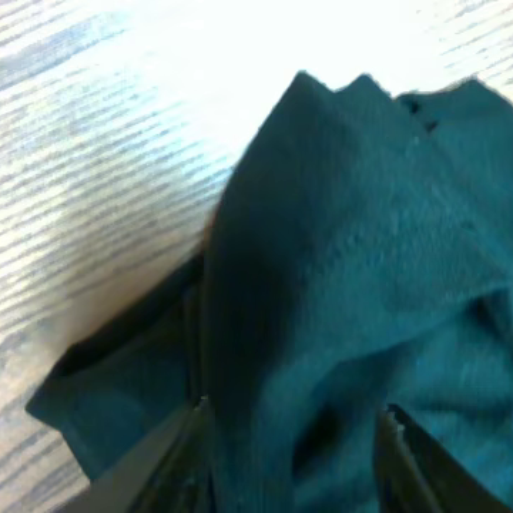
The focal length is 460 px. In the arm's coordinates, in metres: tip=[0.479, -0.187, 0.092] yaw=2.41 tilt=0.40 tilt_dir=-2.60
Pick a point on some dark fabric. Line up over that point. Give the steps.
Dark fabric: at (486, 312)
Going straight down, the gripper lands at: (265, 321)
Error right in the picture: about 0.090 m
Error up in the picture: about 0.004 m
Picture right, in the arm's axes = (cos(yaw), sin(yaw)) = (cos(2.41), sin(2.41)) = (-0.744, 0.668)
Picture up, in the arm's axes = (-sin(yaw), cos(yaw)) = (-0.668, -0.744)
Move = error right * picture right + error up * picture up = 0.090 * (-0.744, 0.668) + 0.004 * (-0.668, -0.744) = (-0.070, 0.057) m
Goal = tip + move = (0.479, -0.187) + (-0.070, 0.057) = (0.409, -0.130) m
Length of the move = sqrt((-0.070)^2 + 0.057^2) = 0.090 m
Lined up already (within 0.02 m)? 0.090 >= 0.02, so no
